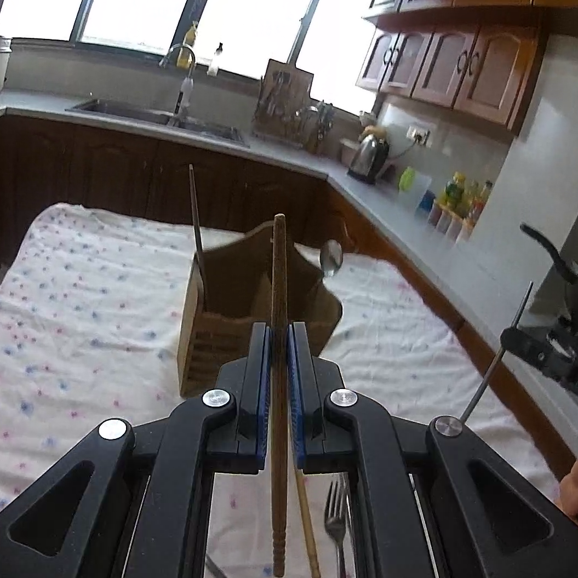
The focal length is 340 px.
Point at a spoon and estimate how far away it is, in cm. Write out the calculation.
Position in the image: (330, 257)
Endpoints: (331, 239), (331, 276)
Size in pixels = 276 - 239 = 37 px
Actual size ≈ 4.2 cm
Distance from the camera = focal length · actual size / size in pixels = 340 · 4.2 / 37 = 38.6 cm
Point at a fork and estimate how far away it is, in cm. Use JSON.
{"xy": [337, 519], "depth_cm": 24.2}
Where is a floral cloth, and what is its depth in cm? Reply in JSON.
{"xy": [66, 321], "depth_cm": 34.6}
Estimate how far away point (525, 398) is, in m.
0.466
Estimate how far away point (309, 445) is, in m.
0.067
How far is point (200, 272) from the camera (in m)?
0.313
